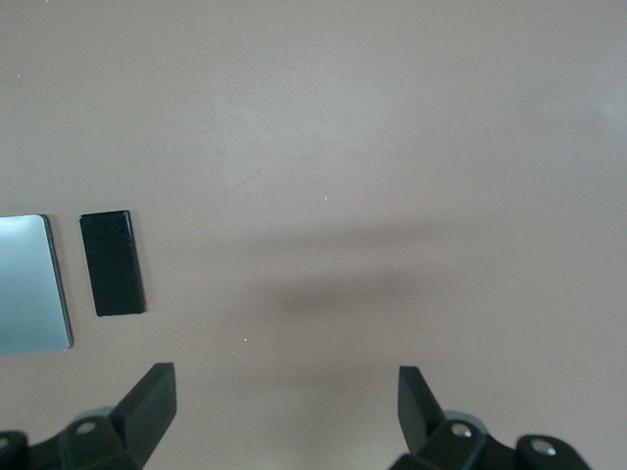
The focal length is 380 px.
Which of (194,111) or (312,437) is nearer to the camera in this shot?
(194,111)

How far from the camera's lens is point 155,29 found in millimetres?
518

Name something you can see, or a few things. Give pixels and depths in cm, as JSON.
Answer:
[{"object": "phone", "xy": [113, 262], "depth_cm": 56.1}]

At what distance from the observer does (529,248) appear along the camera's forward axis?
0.564 meters

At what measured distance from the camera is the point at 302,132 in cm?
53.9

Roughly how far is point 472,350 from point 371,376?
6.40 inches

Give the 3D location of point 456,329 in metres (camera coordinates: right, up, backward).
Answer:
(0.216, -0.144, -0.583)

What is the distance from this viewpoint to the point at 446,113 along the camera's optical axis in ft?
1.753

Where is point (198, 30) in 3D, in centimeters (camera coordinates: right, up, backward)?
(-16.2, 28.4, -51.8)

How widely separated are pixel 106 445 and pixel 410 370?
0.098m

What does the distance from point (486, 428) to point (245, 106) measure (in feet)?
2.052

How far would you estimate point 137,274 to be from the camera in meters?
0.566

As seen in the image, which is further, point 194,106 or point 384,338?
point 384,338

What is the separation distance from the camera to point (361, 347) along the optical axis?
58.8 cm

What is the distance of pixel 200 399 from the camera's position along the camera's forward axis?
1.975ft

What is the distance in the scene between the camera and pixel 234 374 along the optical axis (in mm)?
595

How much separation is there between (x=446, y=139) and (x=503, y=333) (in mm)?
310
